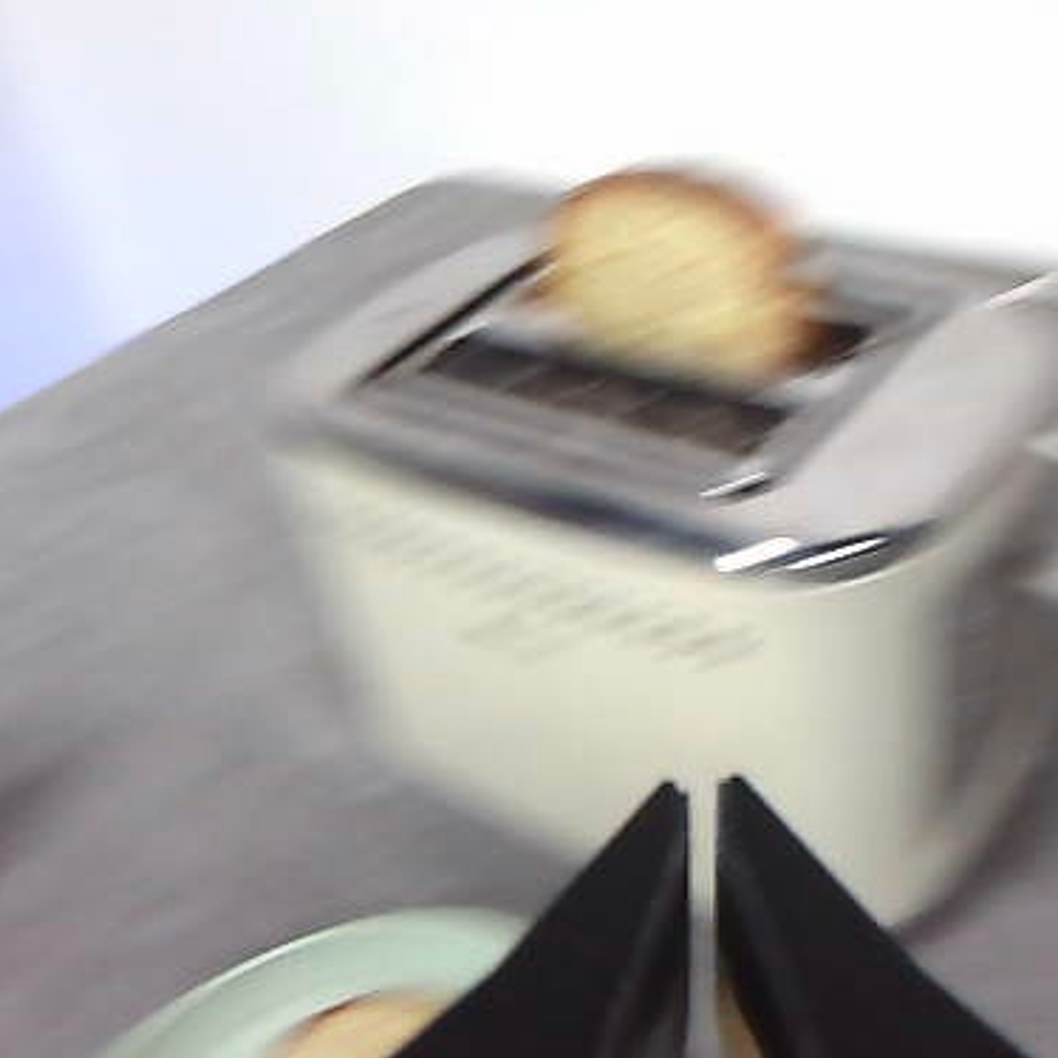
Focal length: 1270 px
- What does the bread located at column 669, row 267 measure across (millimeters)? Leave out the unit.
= 61
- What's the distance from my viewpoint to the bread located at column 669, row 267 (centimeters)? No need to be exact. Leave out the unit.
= 41
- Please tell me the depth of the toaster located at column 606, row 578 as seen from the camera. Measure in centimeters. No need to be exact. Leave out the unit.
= 36
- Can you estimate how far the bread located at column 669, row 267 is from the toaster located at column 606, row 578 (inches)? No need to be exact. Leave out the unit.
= 4
